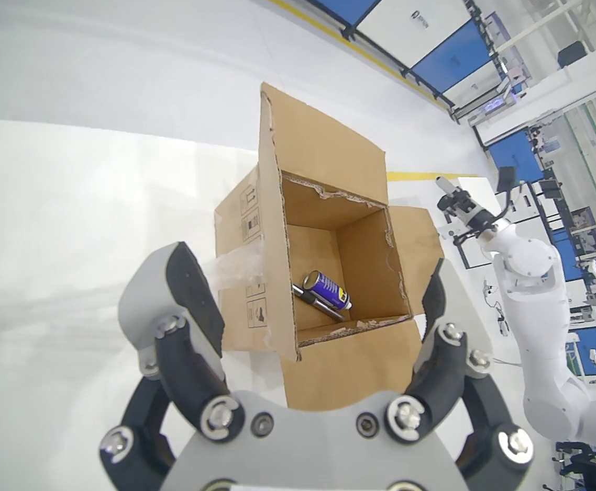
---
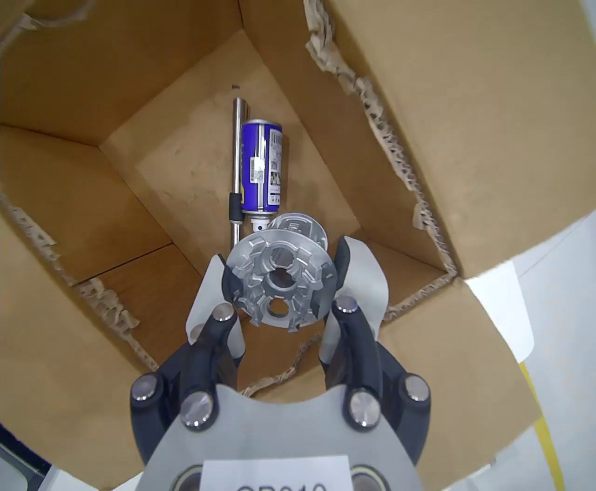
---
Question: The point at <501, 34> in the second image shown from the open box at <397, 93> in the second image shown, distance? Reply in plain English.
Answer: Around 2.7 in, point to point.

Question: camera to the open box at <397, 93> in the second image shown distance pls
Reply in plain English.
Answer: 4.8 in.

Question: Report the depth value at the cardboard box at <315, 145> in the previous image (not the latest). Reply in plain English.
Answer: 15.4 in from the camera.

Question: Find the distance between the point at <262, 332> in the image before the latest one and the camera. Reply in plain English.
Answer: 11.6 in.

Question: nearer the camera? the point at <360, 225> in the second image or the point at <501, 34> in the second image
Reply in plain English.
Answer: The point at <501, 34> in the second image, by the look of it.

